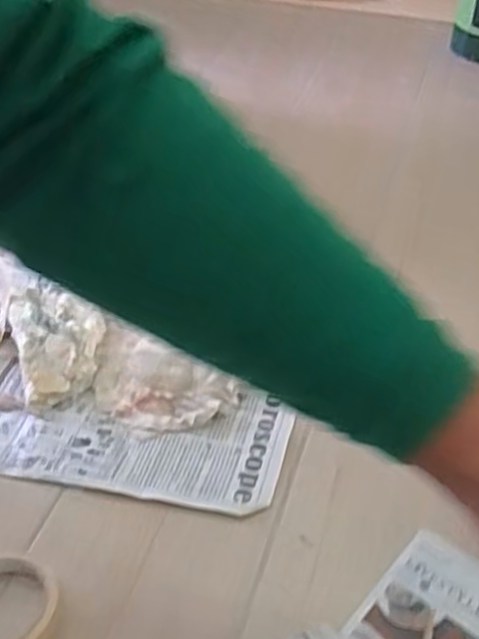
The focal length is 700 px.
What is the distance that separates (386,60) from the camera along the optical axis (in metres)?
1.59

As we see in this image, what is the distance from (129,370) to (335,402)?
49.1 cm

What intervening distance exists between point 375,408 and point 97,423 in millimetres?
471

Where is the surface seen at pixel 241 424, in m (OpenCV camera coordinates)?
(0.004, 0.110, 0.712)

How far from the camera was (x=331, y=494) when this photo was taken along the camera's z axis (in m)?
0.70

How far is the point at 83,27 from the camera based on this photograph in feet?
0.85

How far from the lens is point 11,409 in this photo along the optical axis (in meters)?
0.74

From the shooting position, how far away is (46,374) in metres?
0.74

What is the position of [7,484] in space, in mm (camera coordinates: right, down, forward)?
(-212, 157, 668)

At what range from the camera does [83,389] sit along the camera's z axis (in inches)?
29.27

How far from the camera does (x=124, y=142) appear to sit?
0.27 m

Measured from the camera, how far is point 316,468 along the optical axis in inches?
28.09

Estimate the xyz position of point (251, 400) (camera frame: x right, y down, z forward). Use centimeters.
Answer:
(1.4, 8.8, 73.2)

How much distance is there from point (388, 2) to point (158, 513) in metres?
1.43

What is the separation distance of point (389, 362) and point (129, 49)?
15.2cm

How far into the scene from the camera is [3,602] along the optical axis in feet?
1.88

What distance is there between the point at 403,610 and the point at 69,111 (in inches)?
18.29

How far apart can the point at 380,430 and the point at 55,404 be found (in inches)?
19.81
